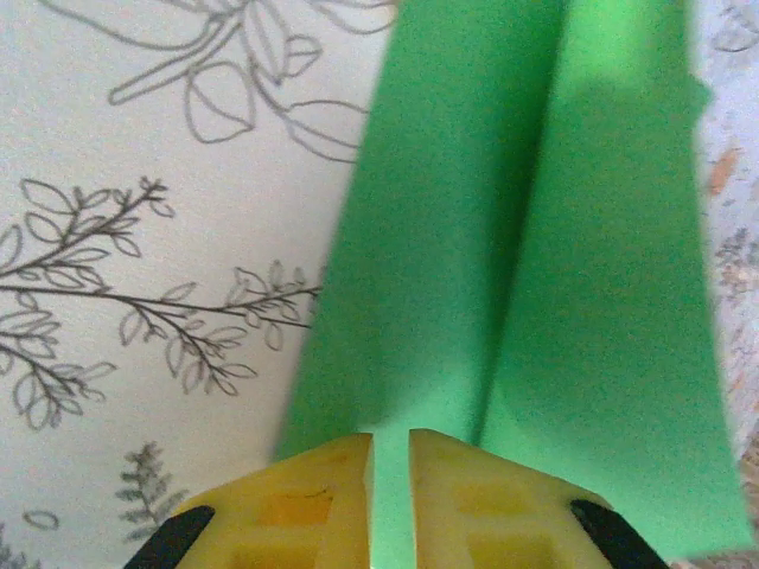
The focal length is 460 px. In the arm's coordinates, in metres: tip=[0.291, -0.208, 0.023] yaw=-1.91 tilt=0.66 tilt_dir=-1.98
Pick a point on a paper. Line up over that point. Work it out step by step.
Paper: pixel (183, 133)
Going straight down, the gripper lands at: (368, 430)
Offset right in the picture ≈ -0.025 m
Offset up in the picture ≈ 0.064 m
Picture right, in the arm's axes = (cos(yaw), sin(yaw)) = (cos(-1.91), sin(-1.91)) = (-0.333, -0.943)
Picture up, in the arm's axes = (-sin(yaw), cos(yaw)) = (0.943, -0.333)
Move = offset right * picture right + offset up * picture up = -0.025 * (-0.333, -0.943) + 0.064 * (0.943, -0.333) = (0.069, 0.002) m
Target = tip + move = (0.291, -0.208) + (0.069, 0.002) = (0.360, -0.206) m
Distance to move = sqrt(0.069^2 + 0.002^2) = 0.069 m
Lined up before the move (within 0.02 m)? 0.069 >= 0.02, so no
